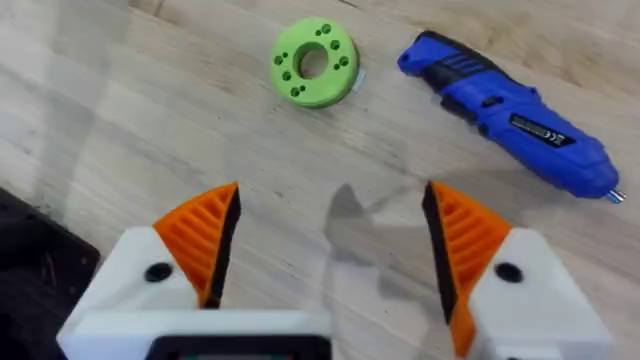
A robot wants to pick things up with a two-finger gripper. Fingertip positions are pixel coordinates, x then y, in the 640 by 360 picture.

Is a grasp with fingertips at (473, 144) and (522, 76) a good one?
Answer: Yes

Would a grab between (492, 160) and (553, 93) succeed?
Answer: Yes

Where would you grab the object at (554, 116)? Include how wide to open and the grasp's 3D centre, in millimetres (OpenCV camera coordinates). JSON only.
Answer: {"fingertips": [[473, 144], [533, 77]], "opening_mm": 77, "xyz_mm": [160, -57, 329]}

